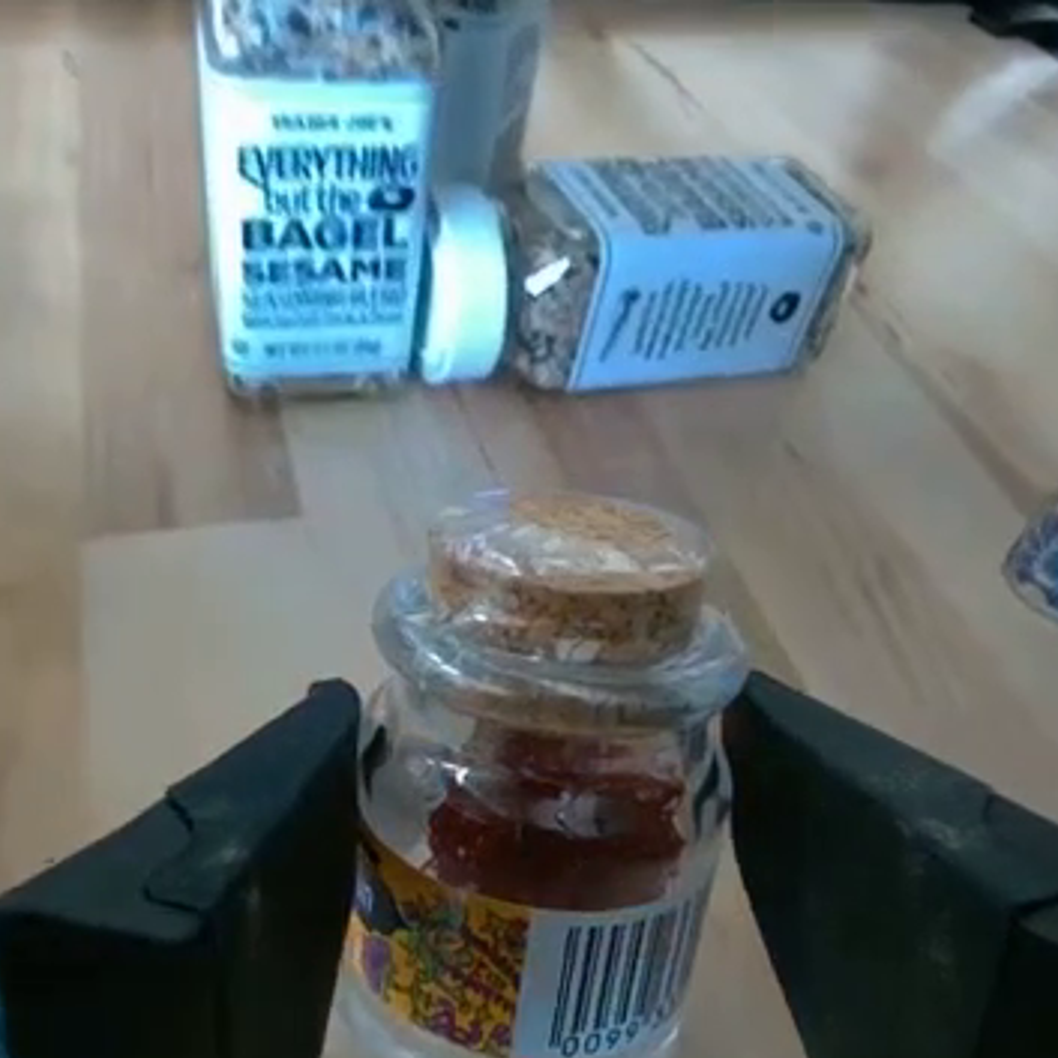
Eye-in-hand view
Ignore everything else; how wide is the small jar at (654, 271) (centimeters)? Around 5.4 cm across.
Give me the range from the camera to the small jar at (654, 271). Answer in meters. Its depth is about 0.216 m.
